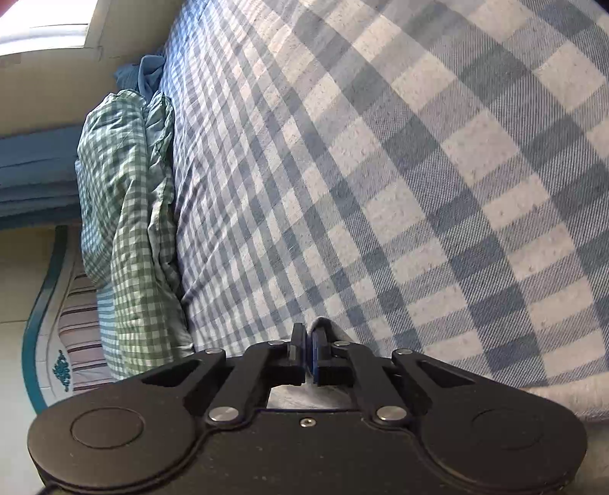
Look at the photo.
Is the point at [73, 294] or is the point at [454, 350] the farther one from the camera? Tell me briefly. The point at [73, 294], by depth.
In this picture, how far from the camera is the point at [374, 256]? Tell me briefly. The camera is 164 mm from the point at [374, 256].
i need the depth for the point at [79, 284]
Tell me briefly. 946 mm or so.
